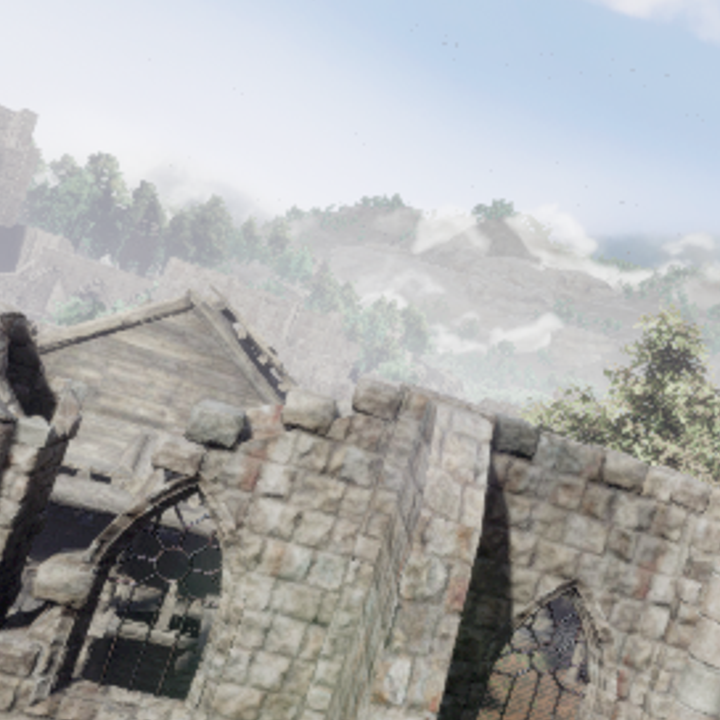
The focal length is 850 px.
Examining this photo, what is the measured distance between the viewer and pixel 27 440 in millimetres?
11062

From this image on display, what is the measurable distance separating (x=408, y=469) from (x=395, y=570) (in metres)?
1.76

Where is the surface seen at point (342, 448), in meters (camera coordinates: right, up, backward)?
(-0.13, -1.18, -11.52)

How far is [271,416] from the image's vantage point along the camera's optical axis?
12.0 m

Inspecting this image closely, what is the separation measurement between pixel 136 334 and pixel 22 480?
891cm

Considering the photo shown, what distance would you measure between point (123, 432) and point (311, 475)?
9.05 meters

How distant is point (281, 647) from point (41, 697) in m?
2.93

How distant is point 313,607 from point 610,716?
4.51m

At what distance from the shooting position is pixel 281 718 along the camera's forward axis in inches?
459

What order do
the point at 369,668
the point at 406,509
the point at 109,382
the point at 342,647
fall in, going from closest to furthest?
the point at 369,668 < the point at 406,509 < the point at 342,647 < the point at 109,382

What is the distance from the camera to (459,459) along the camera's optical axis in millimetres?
9767

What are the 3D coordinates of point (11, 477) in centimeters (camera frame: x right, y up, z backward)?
(-403, -140, -1109)

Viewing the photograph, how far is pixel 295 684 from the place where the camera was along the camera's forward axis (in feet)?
38.2

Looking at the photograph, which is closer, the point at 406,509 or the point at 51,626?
the point at 406,509

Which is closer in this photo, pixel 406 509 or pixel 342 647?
pixel 406 509

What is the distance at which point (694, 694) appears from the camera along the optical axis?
1138 cm

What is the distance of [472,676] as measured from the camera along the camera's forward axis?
11747 millimetres

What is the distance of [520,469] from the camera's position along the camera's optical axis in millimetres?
11653

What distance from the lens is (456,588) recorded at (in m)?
9.00

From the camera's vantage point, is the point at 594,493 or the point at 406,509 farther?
the point at 594,493

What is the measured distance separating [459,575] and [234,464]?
3698 millimetres

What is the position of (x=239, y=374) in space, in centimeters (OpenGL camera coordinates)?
(-254, -32, -2003)

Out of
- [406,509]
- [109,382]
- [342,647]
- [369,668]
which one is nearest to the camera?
[369,668]
